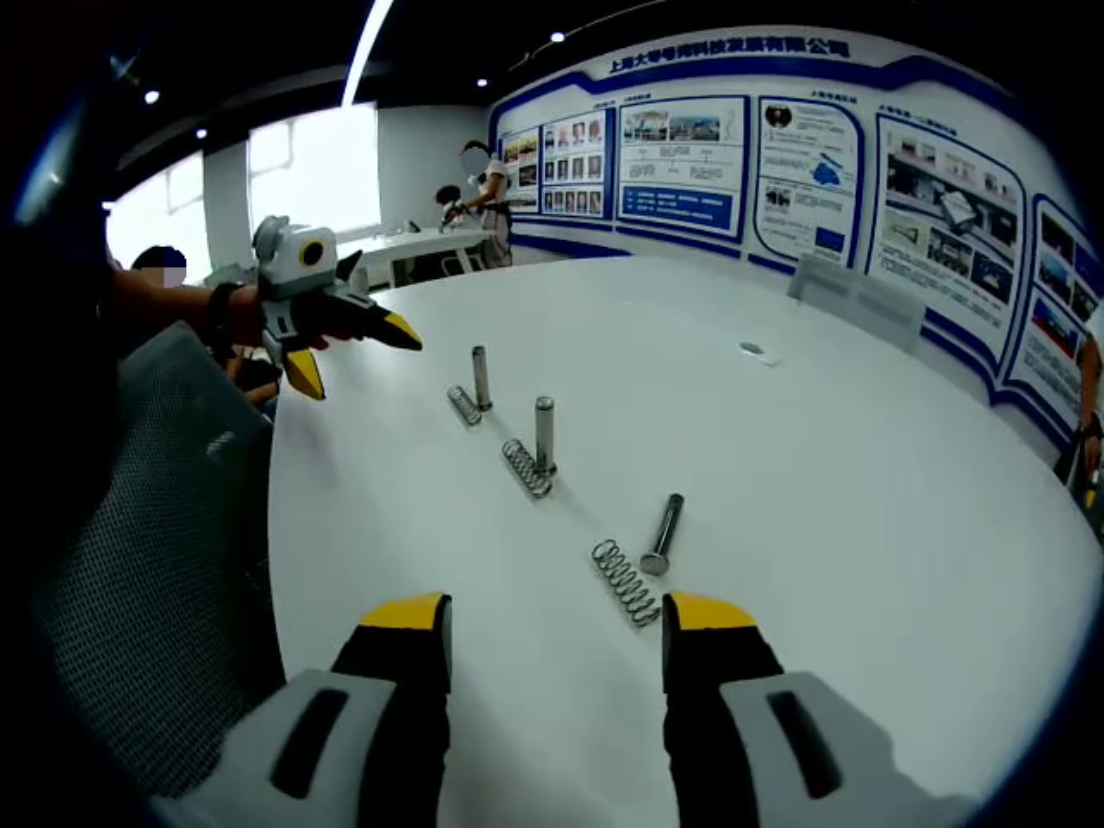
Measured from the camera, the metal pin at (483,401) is 0.322 metres away.
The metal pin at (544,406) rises 0.057 metres from the table.
